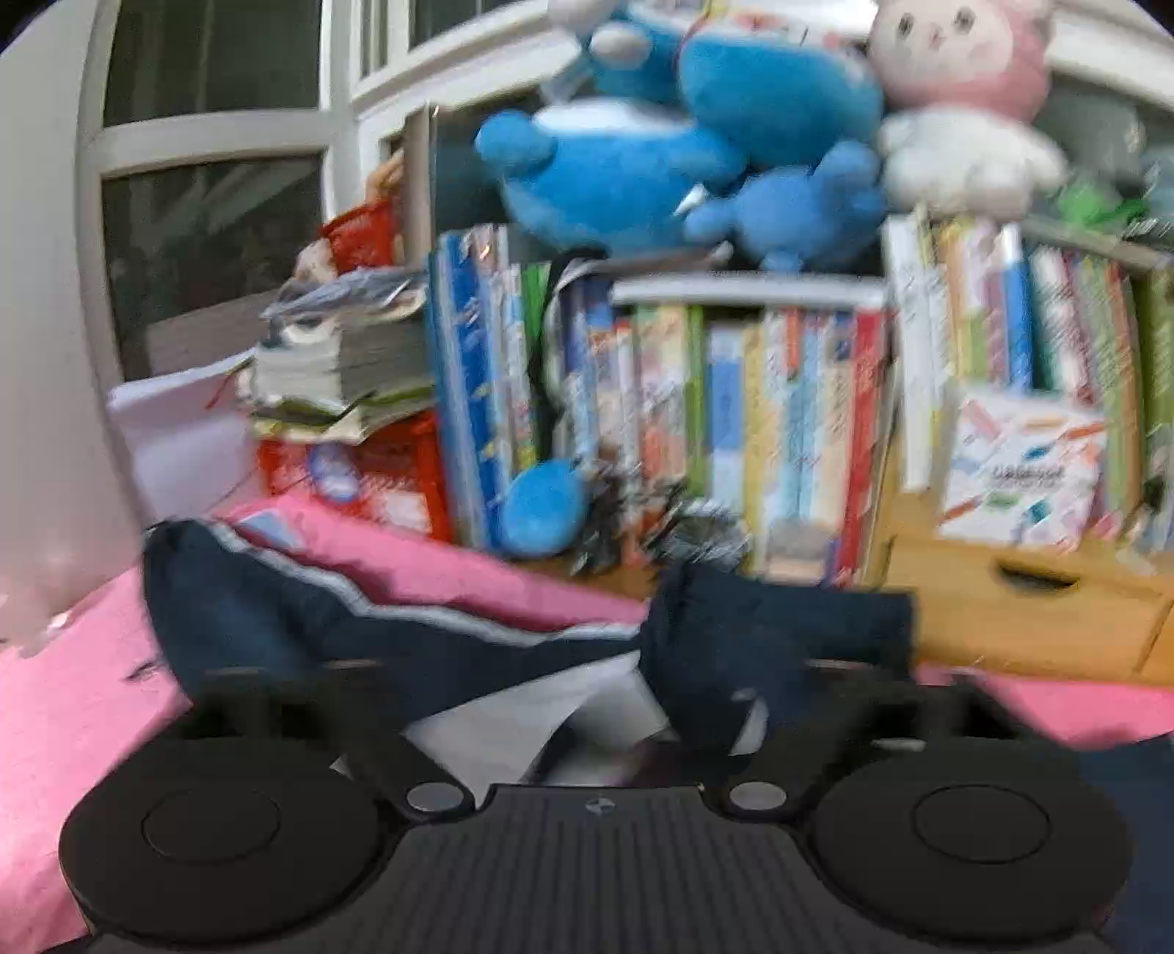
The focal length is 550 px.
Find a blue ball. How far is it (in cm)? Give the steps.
Location: (544, 508)
Edges: (539, 464), (547, 556)
Span in pixels = sqrt((547 - 539)**2 + (556 - 464)**2) = 92 px
True span ~ 7.1 cm
Distance from the camera = focal length * true span / span in pixels = 550 * 7.1 / 92 = 42.4 cm
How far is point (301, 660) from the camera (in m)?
0.329
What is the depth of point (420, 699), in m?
0.296
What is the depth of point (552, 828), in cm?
5.0
